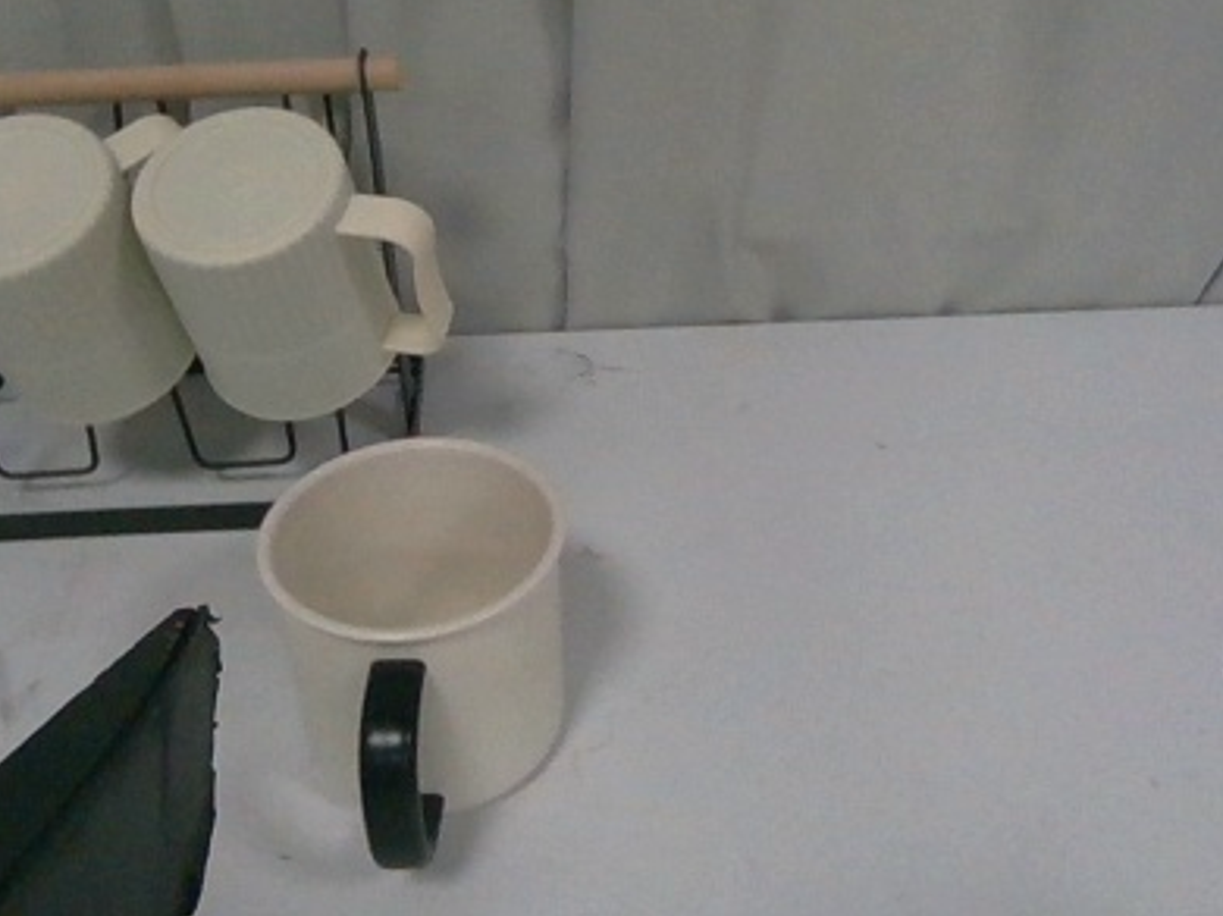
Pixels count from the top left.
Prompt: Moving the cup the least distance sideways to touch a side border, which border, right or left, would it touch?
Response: Left

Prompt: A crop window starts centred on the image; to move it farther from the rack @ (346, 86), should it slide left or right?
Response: Right

